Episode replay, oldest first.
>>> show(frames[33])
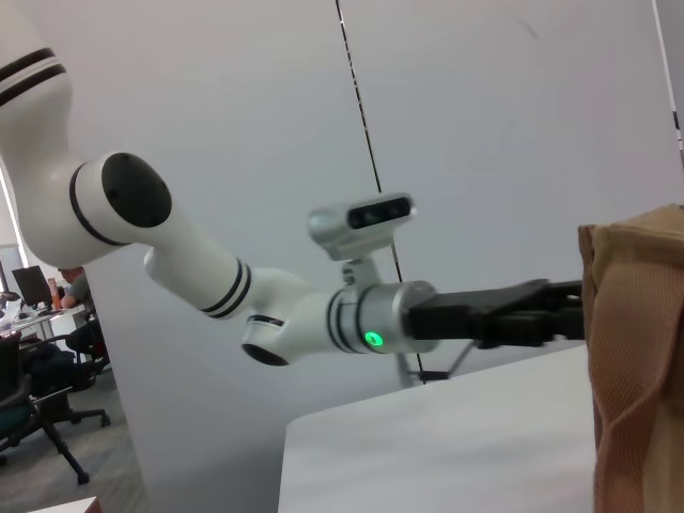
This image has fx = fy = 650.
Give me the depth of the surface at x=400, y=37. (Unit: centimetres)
87.9 centimetres

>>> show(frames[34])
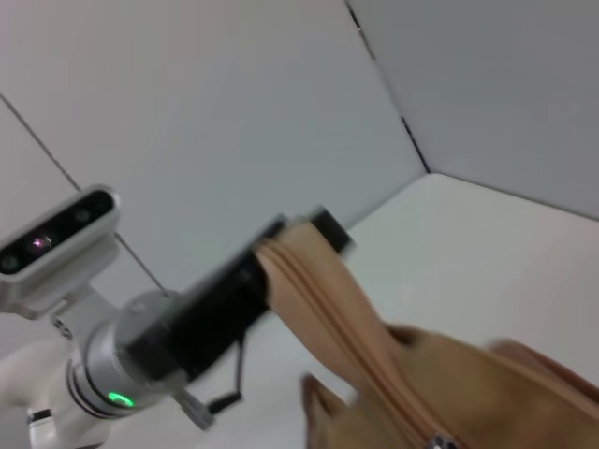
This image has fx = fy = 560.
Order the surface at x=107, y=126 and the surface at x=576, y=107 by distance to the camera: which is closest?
the surface at x=576, y=107

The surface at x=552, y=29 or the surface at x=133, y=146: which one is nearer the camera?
the surface at x=552, y=29

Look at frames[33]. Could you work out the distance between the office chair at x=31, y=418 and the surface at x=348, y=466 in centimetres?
368.5 centimetres

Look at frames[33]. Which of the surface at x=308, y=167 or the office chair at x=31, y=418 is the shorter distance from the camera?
the surface at x=308, y=167

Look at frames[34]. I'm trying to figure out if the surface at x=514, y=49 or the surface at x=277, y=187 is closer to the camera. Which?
the surface at x=514, y=49

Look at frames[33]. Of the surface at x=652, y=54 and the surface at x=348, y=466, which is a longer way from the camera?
the surface at x=652, y=54

